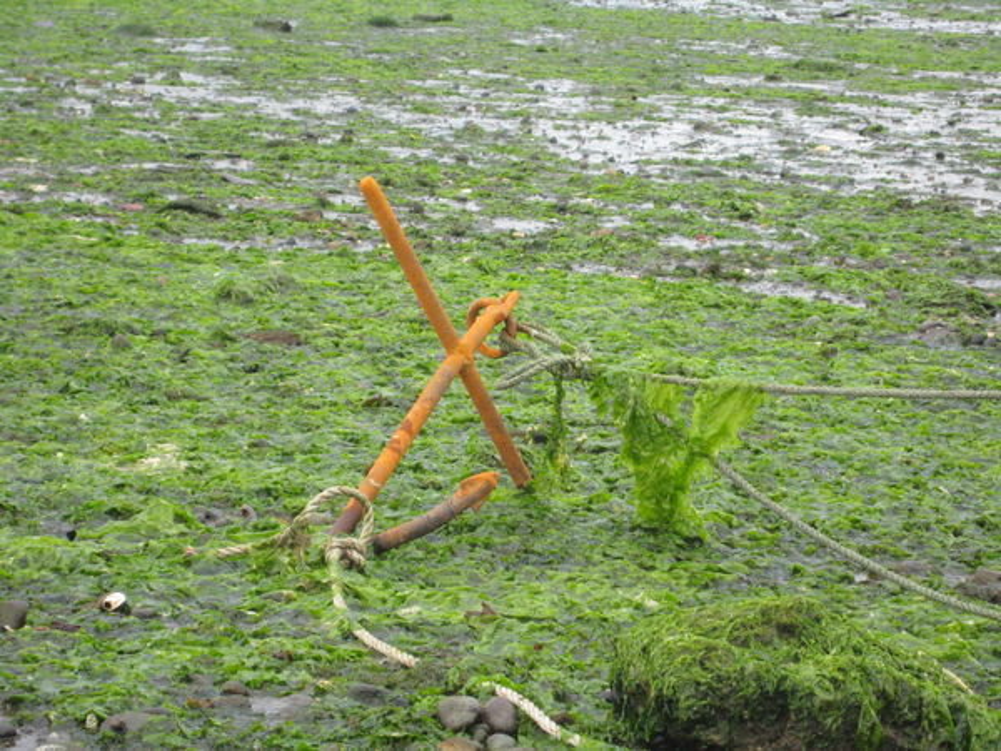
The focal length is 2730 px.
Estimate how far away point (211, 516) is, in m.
10.430
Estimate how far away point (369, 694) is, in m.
7.885
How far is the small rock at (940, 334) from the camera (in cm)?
1598.4
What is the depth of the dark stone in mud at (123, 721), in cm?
742.6
